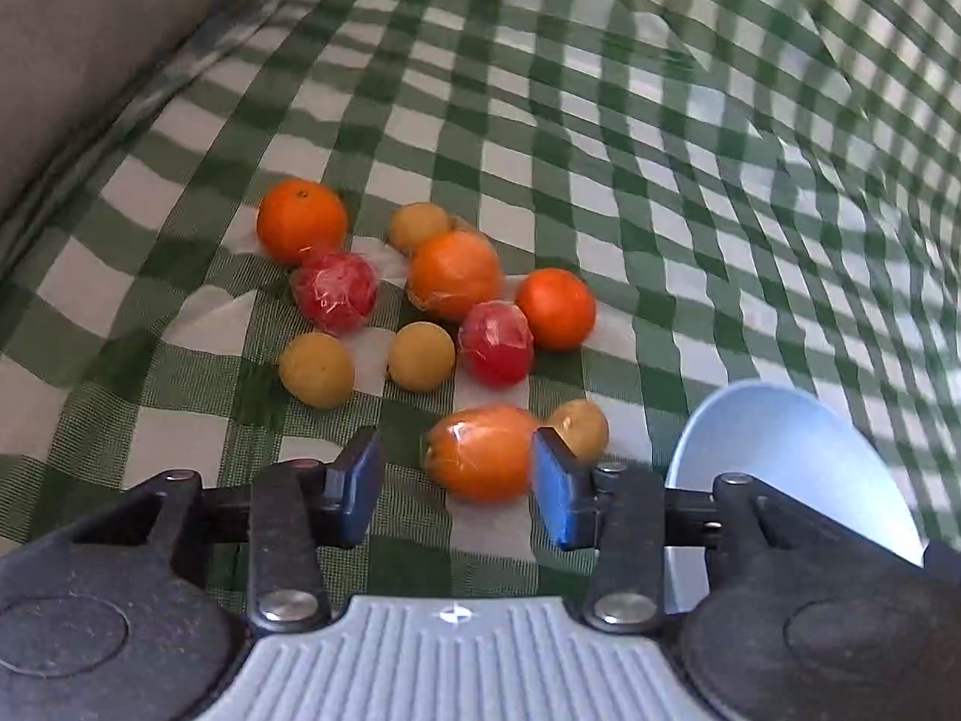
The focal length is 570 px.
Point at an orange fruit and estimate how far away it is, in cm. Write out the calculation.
Pixel: (303, 218)
Opposite edges: (257, 234), (342, 202)
Apparent size = sqrt((342 - 257)^2 + (234 - 202)^2) = 91 px
Physical size ≈ 3.7 cm
Depth = focal length * physical size / apparent size = 570 * 3.7 / 91 = 23.2 cm
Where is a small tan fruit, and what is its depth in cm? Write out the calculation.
Pixel: (315, 367)
Opposite edges: (287, 346), (349, 394)
Apparent size = sqrt((349 - 287)^2 + (394 - 346)^2) = 78 px
Physical size ≈ 2.7 cm
Depth = focal length * physical size / apparent size = 570 * 2.7 / 78 = 19.7 cm
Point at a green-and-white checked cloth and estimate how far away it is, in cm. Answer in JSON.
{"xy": [686, 44], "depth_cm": 46.8}
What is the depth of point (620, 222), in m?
0.348
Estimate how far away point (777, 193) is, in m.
0.462
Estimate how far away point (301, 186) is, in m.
0.226
